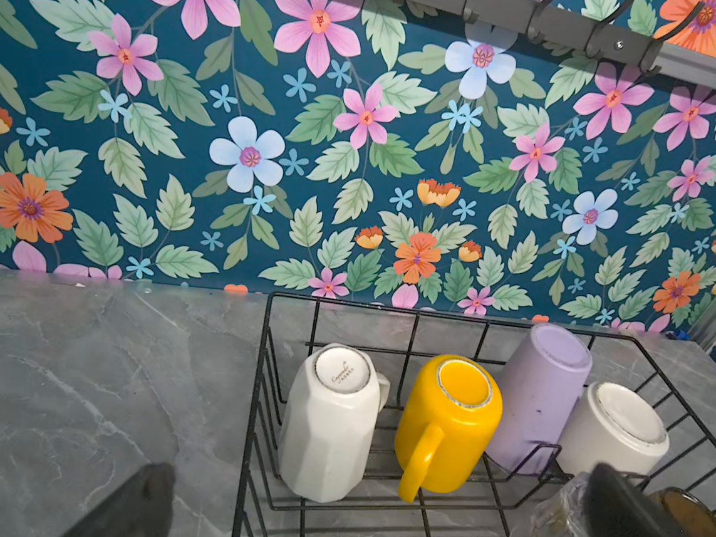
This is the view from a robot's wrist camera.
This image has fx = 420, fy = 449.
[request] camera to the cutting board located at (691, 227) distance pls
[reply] I can't see the cutting board here.
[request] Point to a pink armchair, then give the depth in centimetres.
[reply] I don't see any pink armchair in this image.
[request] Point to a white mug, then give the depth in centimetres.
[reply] (330, 428), 32.6cm
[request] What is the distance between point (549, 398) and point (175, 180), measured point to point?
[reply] Approximately 47.5cm.
